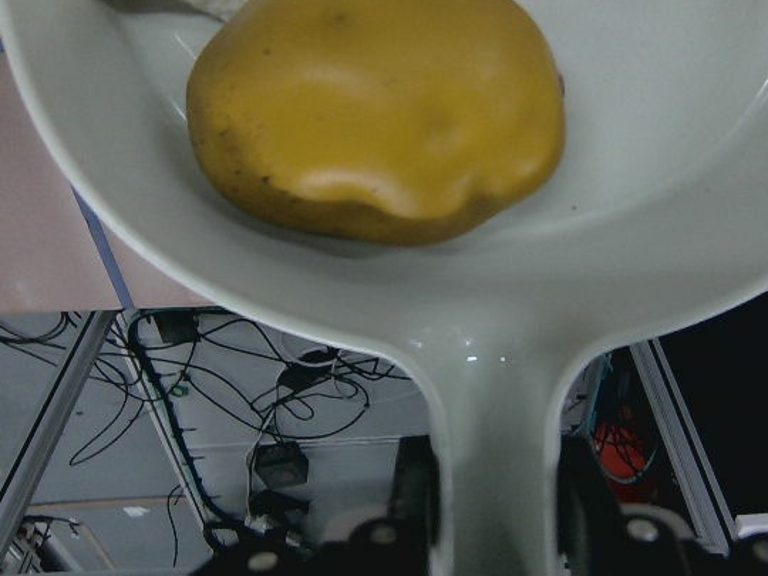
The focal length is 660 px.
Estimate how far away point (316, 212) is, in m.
0.148
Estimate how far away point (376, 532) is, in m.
0.113
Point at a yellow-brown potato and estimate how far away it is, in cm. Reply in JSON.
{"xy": [376, 101], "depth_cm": 14.3}
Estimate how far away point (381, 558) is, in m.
0.107
